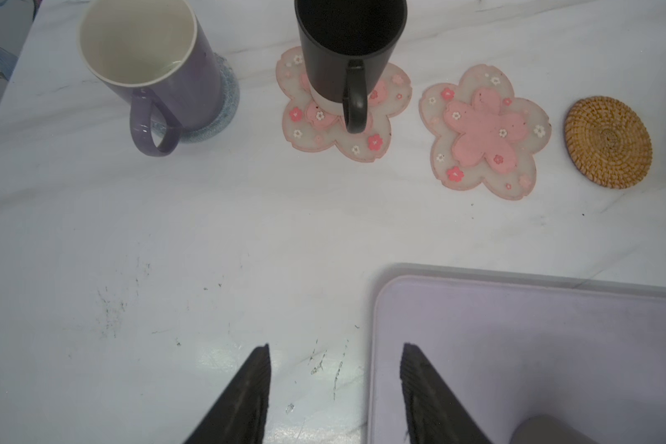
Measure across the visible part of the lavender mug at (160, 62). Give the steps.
Physical span ≈ 7.8 cm
Endpoints: (113, 91), (205, 35)
Span in the image = sqrt((205 - 113)^2 + (91 - 35)^2) = 108 px
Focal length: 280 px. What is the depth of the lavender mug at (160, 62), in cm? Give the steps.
Depth = focal length * physical span / span in the image = 280 * 7.8 / 108 = 20.2 cm
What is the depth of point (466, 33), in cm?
34.1
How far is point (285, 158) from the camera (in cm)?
29.4
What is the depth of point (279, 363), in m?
0.256
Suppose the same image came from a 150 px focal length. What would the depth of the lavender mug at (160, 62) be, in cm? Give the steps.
Depth = focal length * physical span / span in the image = 150 * 7.8 / 108 = 10.8 cm
